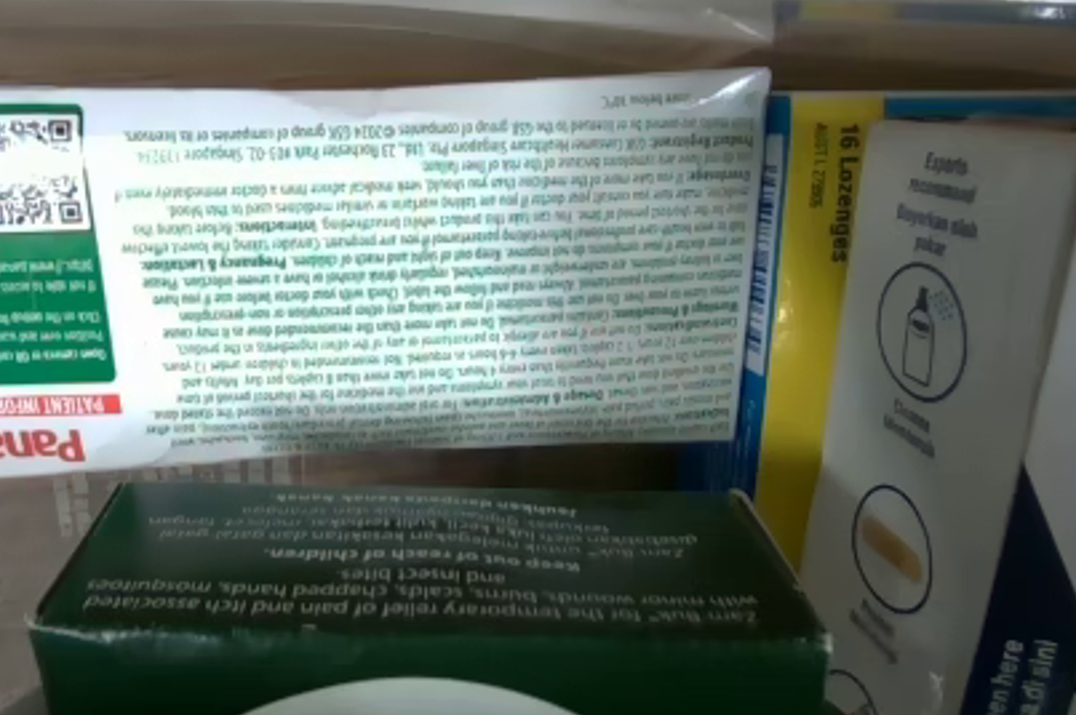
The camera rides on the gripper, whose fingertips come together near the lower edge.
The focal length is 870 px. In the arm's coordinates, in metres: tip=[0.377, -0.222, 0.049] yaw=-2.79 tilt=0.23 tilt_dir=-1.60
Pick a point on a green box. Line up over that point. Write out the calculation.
Green box: at (407, 604)
Going straight down, the gripper lands at: (421, 684)
Offset right in the image ≈ -0.003 m
Offset up in the image ≈ 0.021 m
Image right, in the arm's axes = (cos(yaw), sin(yaw)) = (cos(-2.79), sin(-2.79)) = (-0.939, -0.344)
Image up, in the arm's axes = (-sin(yaw), cos(yaw)) = (0.344, -0.939)
Move = offset right × image right + offset up × image up = -0.003 × (-0.939, -0.344) + 0.021 × (0.344, -0.939) = (0.010, -0.019) m
New position = tip + move = (0.377, -0.222) + (0.010, -0.019) = (0.387, -0.241) m
Length of the move = √(0.010² + (-0.019)²) = 0.021 m
Already lined up (within 0.02 m)? 0.021 ≥ 0.02, so no
